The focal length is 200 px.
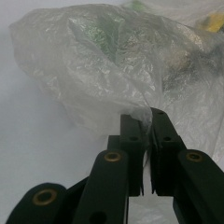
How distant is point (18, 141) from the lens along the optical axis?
0.19m

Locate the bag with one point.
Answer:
[120,60]

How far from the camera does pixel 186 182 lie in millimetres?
61

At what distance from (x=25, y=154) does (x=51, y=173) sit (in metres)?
0.03

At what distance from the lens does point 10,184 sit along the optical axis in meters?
0.18

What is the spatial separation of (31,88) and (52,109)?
3.2 cm

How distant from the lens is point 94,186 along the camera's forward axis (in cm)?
5.8

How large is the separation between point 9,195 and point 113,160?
0.15 metres

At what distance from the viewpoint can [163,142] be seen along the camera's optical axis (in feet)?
0.25

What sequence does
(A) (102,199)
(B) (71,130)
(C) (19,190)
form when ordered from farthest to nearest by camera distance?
(B) (71,130), (C) (19,190), (A) (102,199)

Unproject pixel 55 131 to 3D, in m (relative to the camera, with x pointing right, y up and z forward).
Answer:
(-0.057, -0.019, 0.209)

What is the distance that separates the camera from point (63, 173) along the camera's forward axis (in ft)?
0.65

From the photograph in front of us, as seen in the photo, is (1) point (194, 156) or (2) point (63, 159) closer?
(1) point (194, 156)

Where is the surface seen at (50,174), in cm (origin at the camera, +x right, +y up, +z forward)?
(-5.8, -5.9, 19.3)

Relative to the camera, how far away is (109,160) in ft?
0.23

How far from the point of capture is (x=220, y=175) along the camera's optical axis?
59mm

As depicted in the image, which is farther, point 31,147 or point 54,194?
point 31,147

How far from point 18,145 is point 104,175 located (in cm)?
15.7
